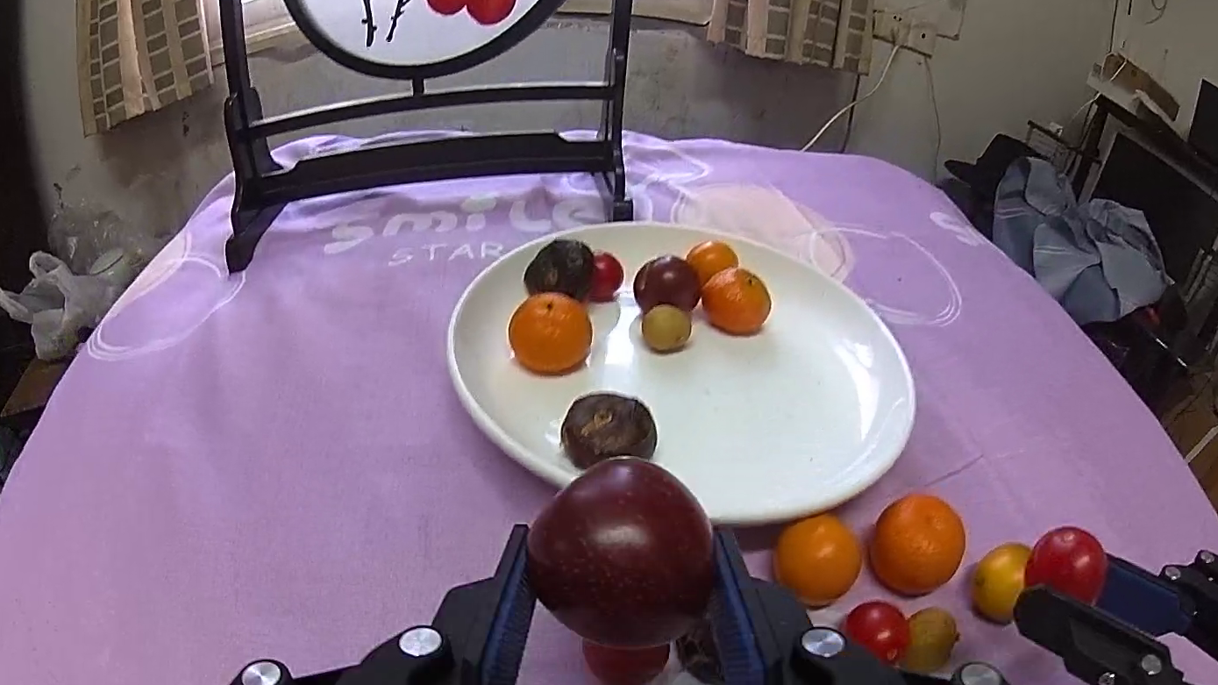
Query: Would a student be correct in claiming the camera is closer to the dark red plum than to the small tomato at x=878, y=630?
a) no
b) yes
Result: b) yes
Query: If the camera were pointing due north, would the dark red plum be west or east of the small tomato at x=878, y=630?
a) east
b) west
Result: b) west
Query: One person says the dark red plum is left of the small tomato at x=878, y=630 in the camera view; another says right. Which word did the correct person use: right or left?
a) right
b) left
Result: b) left
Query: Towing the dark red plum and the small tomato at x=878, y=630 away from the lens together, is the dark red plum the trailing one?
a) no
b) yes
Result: b) yes
